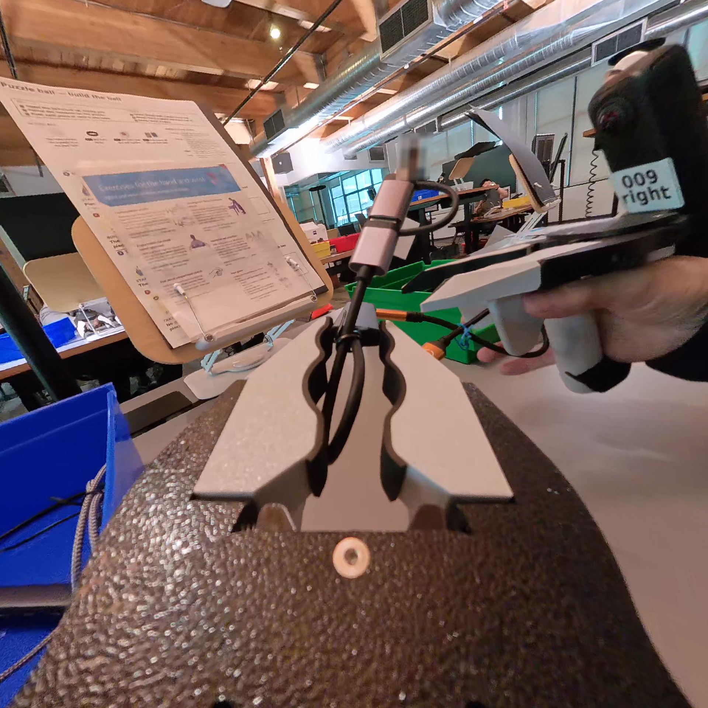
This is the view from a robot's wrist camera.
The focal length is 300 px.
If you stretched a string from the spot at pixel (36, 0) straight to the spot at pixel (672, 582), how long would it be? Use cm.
521.0 cm

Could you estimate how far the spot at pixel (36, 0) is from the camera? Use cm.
271.2 cm

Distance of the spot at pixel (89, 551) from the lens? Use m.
0.201 m

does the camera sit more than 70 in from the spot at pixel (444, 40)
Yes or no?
Yes

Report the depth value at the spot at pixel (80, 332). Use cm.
143.2 cm

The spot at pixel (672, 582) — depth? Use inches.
6.1 in

